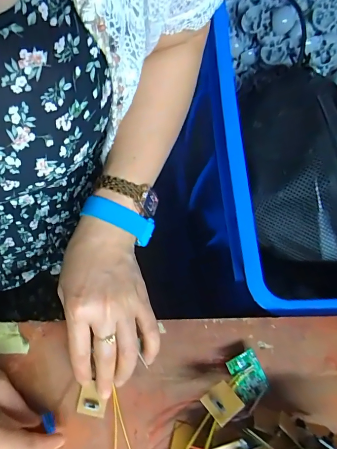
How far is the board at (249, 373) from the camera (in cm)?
31.4
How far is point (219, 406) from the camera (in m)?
0.282
